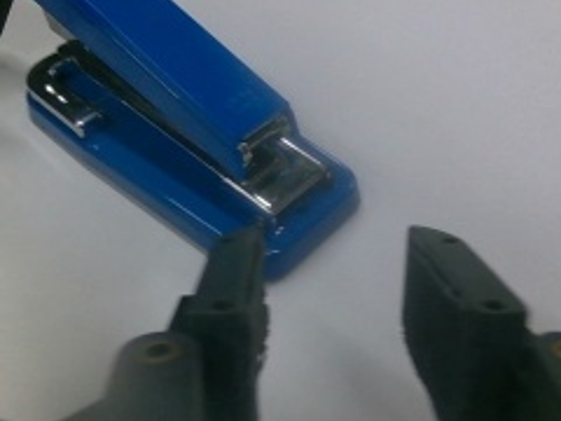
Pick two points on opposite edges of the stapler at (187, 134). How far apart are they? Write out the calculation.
Physical size ≈ 12.1 cm
Edges: (35, 2), (315, 246)
Size in pixels = sqrt((315 - 35)^2 + (246 - 2)^2) = 371 px
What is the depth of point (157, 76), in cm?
14.3
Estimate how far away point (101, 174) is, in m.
0.18
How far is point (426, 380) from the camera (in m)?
0.09
